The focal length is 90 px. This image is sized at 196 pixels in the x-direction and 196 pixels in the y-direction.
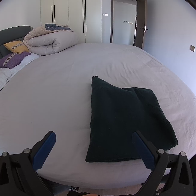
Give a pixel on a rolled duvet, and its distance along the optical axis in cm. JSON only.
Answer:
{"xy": [51, 40], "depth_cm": 83.5}

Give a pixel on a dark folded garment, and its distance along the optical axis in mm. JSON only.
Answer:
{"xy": [125, 120], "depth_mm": 247}

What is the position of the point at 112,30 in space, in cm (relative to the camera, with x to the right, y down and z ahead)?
(49.3, -214.7, 233.6)

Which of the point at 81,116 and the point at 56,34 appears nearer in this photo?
the point at 81,116

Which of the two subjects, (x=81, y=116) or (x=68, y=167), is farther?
(x=81, y=116)

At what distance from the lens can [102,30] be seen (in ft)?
7.088

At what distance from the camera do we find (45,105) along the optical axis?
30.0 centimetres

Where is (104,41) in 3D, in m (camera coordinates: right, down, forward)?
(0.226, -1.753, 2.445)

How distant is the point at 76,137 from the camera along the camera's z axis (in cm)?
22.1

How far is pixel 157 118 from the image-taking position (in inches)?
9.52

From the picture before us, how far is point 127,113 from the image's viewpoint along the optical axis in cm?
26.6

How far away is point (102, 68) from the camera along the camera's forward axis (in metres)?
0.535

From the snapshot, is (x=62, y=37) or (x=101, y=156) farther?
(x=62, y=37)

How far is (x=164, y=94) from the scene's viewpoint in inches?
14.54

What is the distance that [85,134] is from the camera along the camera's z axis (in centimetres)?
23.2

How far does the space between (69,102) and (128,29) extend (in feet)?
11.810

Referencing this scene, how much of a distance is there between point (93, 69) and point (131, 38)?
3.399 m

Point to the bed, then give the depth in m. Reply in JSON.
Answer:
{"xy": [57, 96], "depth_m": 0.341}

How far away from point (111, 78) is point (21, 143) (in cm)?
46.4

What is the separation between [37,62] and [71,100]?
72.1 cm
